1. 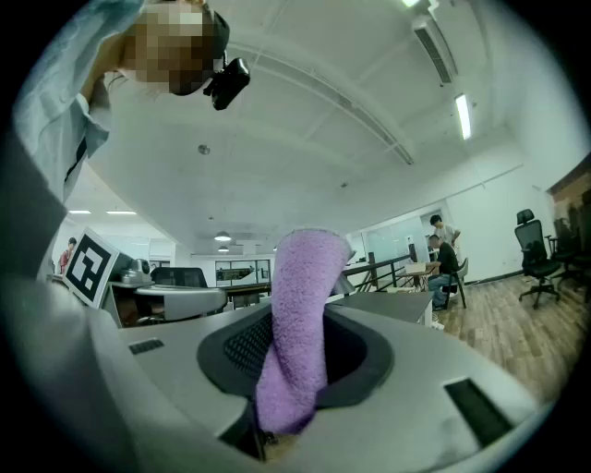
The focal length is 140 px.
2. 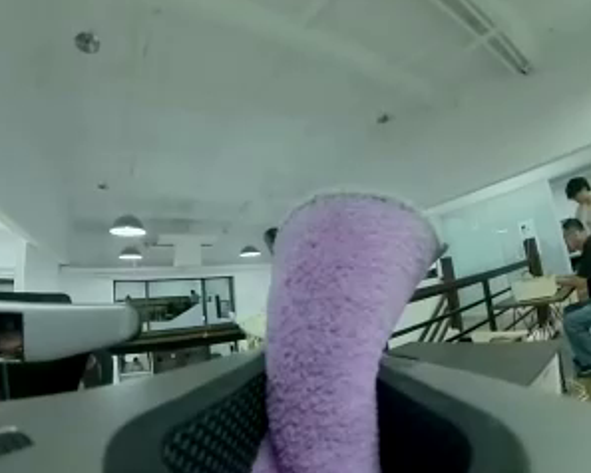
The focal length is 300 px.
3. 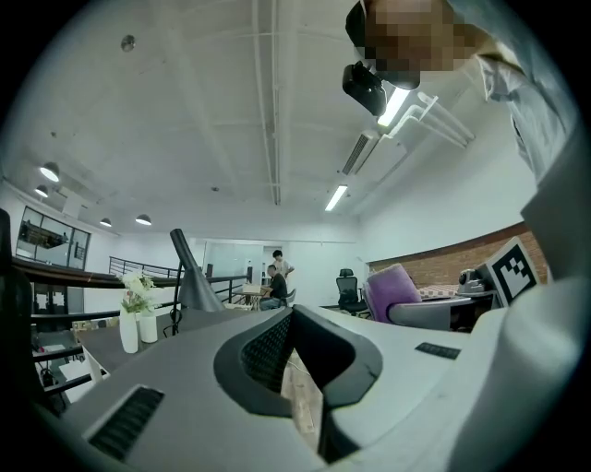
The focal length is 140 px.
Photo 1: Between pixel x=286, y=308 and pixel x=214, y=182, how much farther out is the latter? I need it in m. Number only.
2.90

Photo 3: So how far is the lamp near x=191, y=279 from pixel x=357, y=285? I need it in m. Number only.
3.20

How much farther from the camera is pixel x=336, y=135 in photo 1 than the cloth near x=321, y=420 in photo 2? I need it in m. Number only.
2.32

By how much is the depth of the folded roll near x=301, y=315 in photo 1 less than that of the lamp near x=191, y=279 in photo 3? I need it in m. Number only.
0.27

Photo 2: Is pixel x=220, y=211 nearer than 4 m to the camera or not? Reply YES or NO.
NO

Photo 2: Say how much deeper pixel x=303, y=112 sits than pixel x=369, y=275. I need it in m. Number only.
3.61

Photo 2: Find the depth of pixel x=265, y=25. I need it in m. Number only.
2.37

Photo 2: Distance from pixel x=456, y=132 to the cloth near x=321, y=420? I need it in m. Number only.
4.58

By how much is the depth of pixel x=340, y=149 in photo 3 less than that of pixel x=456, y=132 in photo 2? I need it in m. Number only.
1.34

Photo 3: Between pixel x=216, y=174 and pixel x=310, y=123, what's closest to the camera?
pixel x=310, y=123

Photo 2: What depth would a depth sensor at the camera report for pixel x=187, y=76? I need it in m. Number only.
2.82

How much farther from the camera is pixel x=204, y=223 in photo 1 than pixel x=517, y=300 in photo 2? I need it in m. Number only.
2.28

